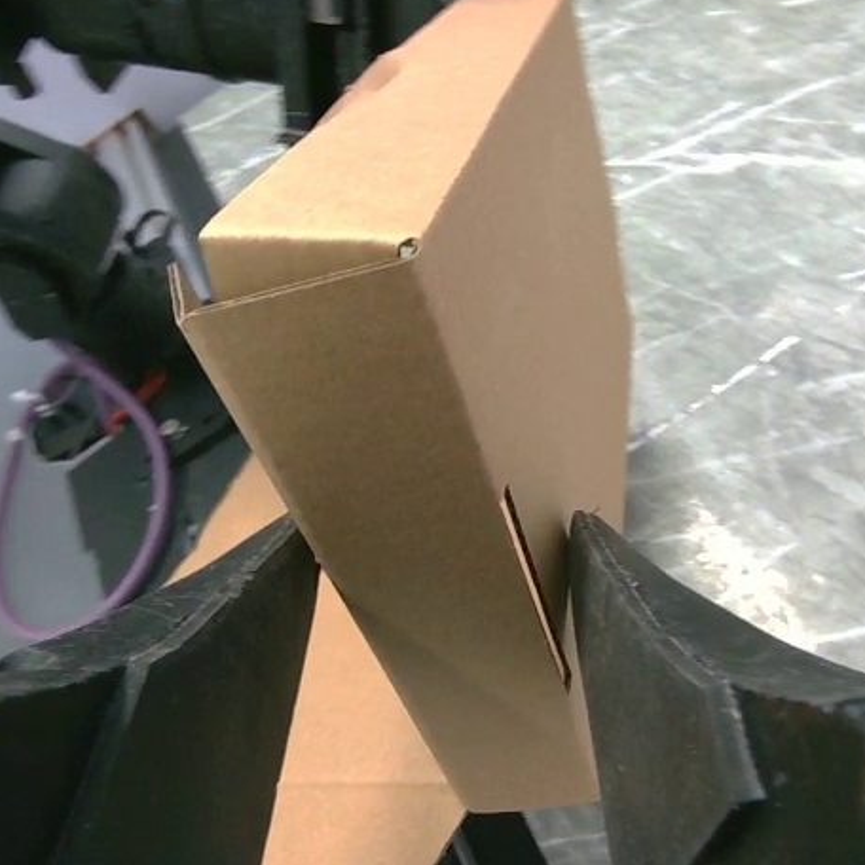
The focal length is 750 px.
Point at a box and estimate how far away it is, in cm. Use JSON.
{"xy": [412, 332], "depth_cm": 9.8}
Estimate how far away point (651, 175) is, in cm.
41.9
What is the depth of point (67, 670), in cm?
7.1
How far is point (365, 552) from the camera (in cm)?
12.4
